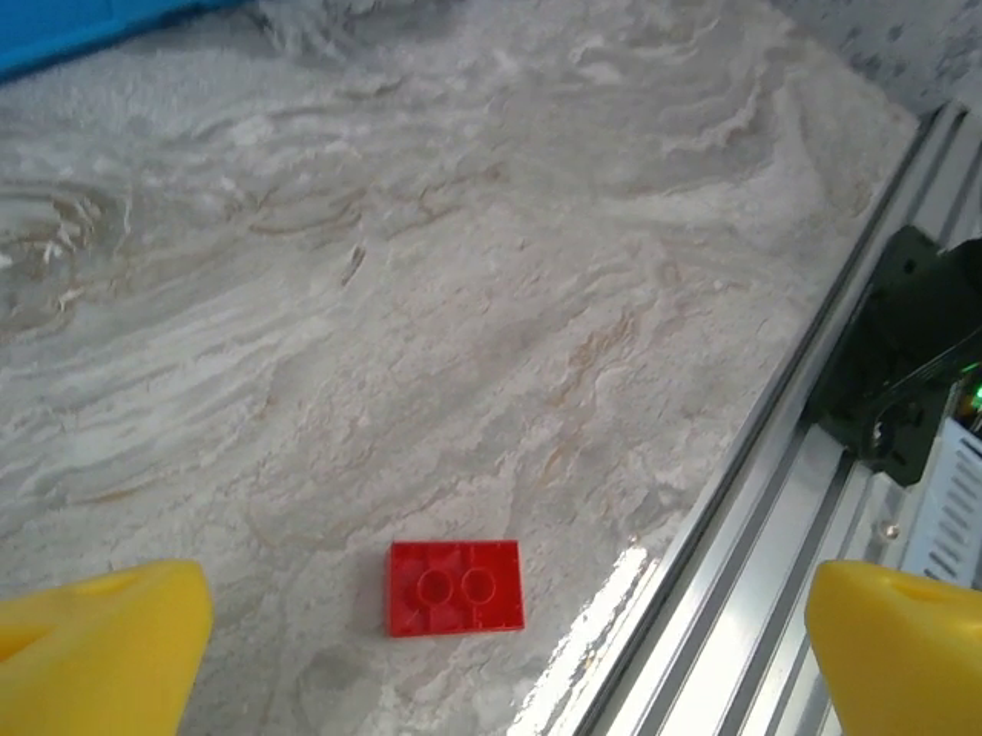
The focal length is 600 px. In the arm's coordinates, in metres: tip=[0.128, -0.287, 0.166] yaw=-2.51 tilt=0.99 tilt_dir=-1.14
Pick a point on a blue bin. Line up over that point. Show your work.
Blue bin: at (42, 31)
Spot straight below the gripper: (387, 656)
Gap right in the picture ~ -0.176 m
Gap up in the picture ~ 0.234 m
Picture right, in the arm's axes = (cos(yaw), sin(yaw)) = (cos(-2.51), sin(-2.51)) = (-0.807, -0.590)
Picture up, in the arm's axes = (-sin(yaw), cos(yaw)) = (0.590, -0.807)
Move = gap right * picture right + gap up * picture up = -0.176 * (-0.807, -0.590) + 0.234 * (0.590, -0.807) = (0.280, -0.085) m
Goal = tip + move = (0.128, -0.287) + (0.280, -0.085) = (0.408, -0.372) m
Distance to move = sqrt(0.280**2 + (-0.085)**2) = 0.293 m
Already lined up (within 0.02 m)? 0.293 >= 0.02, so no
